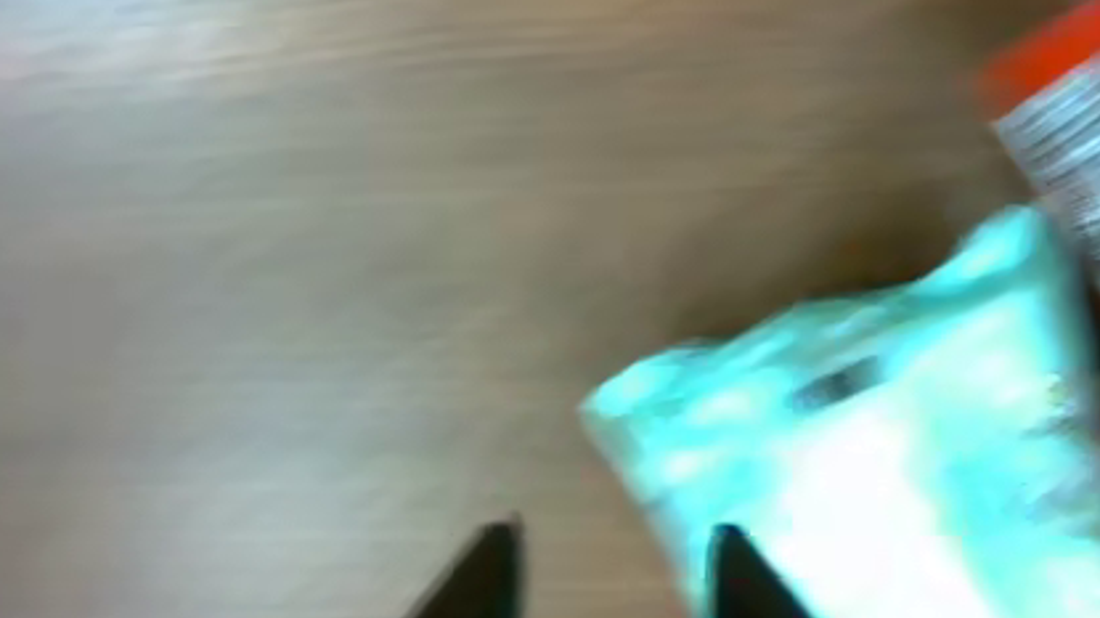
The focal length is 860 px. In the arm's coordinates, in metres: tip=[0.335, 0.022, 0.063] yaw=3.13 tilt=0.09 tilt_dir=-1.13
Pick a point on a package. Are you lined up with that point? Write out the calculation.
Package: pixel (891, 367)
Spot straight below the gripper: (631, 295)
Gap right in the picture ~ 0.042 m
Gap up in the picture ~ 0.001 m
Picture right, in the arm's axes = (cos(yaw), sin(yaw)) = (cos(3.13), sin(3.13)) = (-1.000, 0.012)
Picture up, in the arm's axes = (-sin(yaw), cos(yaw)) = (-0.012, -1.000)
Move = gap right * picture right + gap up * picture up = 0.042 * (-1.000, 0.012) + 0.001 * (-0.012, -1.000) = (-0.042, 0.000) m
New position = tip + move = (0.335, 0.022) + (-0.042, 0.000) = (0.293, 0.022) m
Distance to move = sqrt((-0.042)**2 + 0.000**2) = 0.042 m
Lined up (within 0.02 m)? 0.042 >= 0.02, so no
